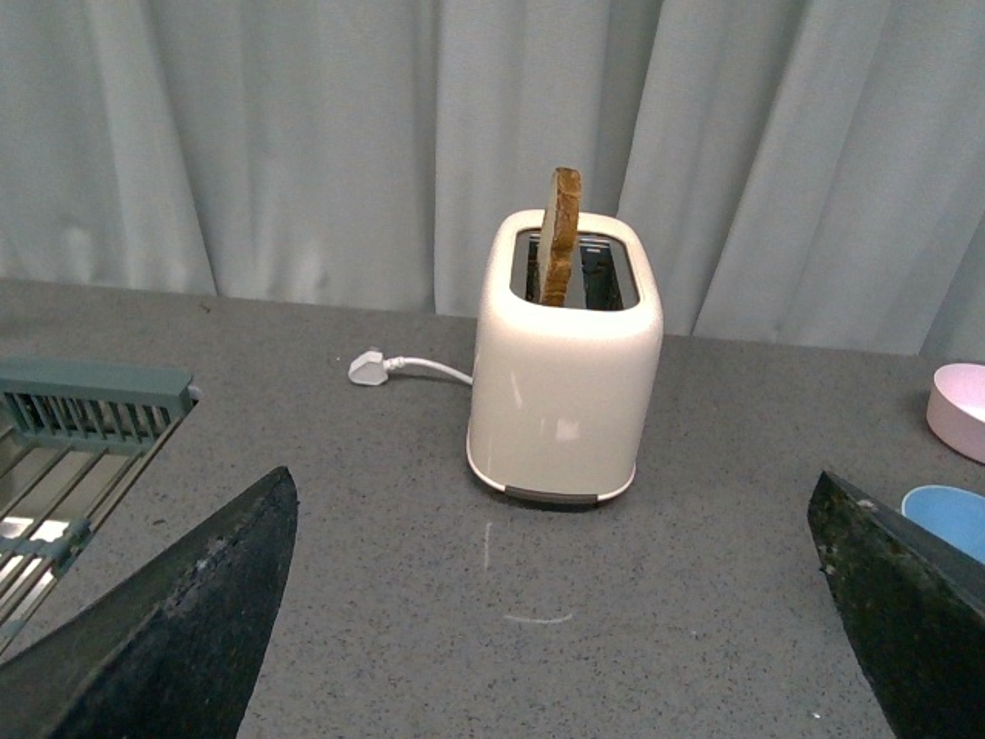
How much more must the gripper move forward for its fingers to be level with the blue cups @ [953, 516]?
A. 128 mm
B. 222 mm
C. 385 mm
B
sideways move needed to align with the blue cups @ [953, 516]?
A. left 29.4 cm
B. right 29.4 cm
B
